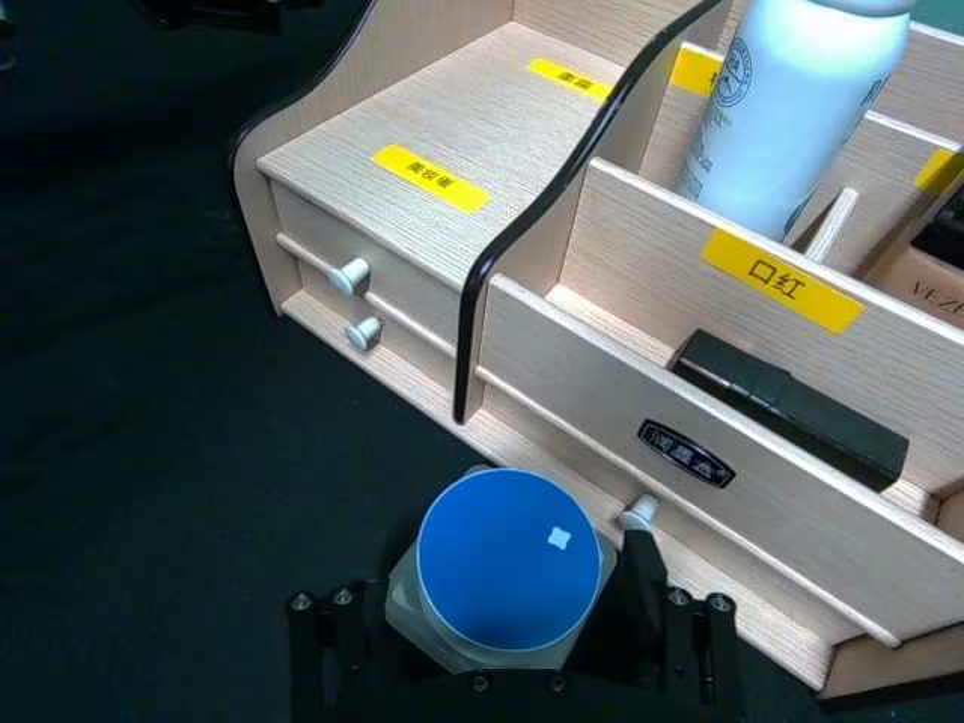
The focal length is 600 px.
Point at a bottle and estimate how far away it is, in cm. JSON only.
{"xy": [808, 64], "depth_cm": 15.6}
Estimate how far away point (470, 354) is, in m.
0.212
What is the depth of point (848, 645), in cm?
19.8
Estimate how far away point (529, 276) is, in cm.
21.6
